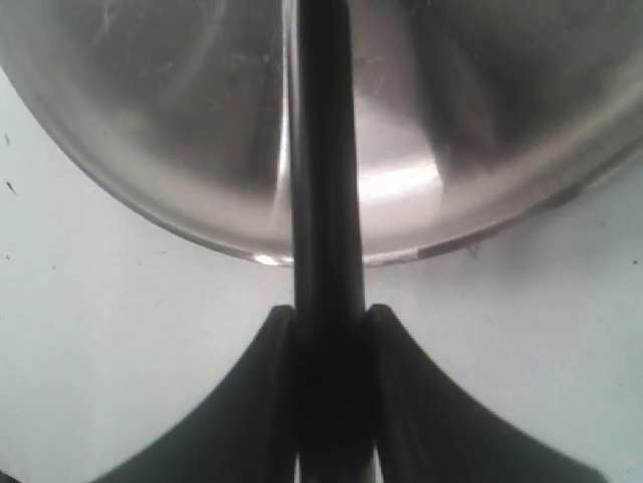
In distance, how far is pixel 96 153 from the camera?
182 mm

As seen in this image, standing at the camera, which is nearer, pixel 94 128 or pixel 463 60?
pixel 463 60

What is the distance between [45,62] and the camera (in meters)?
0.181

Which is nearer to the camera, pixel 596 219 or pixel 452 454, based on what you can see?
pixel 452 454

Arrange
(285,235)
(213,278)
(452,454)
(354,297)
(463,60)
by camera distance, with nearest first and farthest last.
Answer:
(452,454)
(354,297)
(463,60)
(285,235)
(213,278)

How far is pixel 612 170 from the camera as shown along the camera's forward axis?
0.126m

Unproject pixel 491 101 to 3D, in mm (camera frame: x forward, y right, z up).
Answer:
(130, 45, 31)

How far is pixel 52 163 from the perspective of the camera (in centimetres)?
20.6

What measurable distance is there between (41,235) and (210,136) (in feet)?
0.359

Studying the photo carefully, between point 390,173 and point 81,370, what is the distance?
0.180 m

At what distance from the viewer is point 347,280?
3.86 inches

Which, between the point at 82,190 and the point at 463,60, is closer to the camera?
the point at 463,60

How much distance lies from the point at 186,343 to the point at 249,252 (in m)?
0.062

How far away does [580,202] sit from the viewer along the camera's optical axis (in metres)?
0.132

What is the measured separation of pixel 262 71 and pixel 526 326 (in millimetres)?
109

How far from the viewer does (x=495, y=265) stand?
0.145 metres

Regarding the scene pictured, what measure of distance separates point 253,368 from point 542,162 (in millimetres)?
91

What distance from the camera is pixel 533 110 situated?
0.127 m

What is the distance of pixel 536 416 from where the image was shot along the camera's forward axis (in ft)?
0.496

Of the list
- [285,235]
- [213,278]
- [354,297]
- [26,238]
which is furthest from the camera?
[26,238]

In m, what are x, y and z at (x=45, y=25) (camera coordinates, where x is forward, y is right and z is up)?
(0.177, -0.097, 0.069)

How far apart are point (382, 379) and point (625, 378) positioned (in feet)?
0.307

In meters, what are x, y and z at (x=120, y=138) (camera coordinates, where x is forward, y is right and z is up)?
(0.177, -0.071, 0.029)
